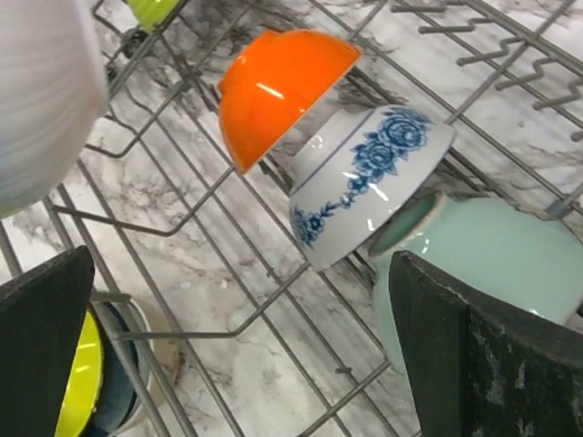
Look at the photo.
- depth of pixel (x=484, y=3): 0.380 m
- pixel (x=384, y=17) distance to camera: 0.432 m
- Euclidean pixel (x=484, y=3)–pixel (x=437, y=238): 0.229 m
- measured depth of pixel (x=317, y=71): 0.305 m
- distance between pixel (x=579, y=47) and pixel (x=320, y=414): 0.320 m
